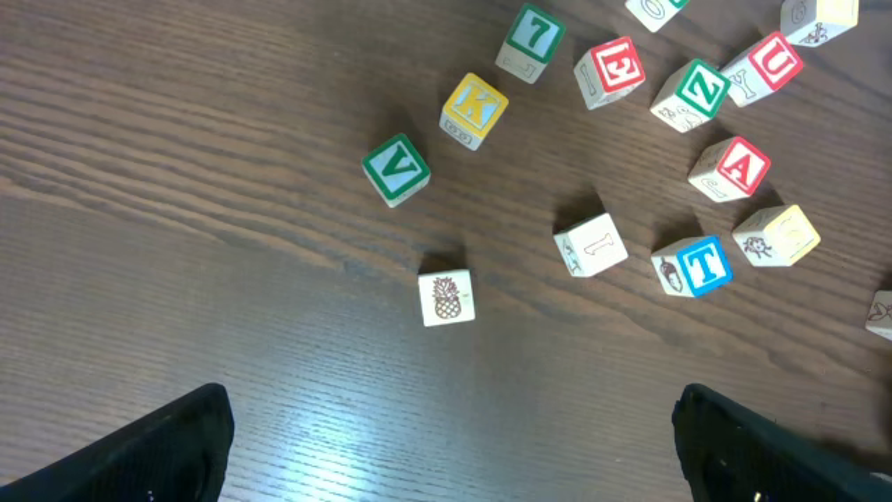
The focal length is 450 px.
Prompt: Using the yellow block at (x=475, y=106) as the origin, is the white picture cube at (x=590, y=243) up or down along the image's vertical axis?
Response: down

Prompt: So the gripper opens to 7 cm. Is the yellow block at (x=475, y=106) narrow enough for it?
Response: yes

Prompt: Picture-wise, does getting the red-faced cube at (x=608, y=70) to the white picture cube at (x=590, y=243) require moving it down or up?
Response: down

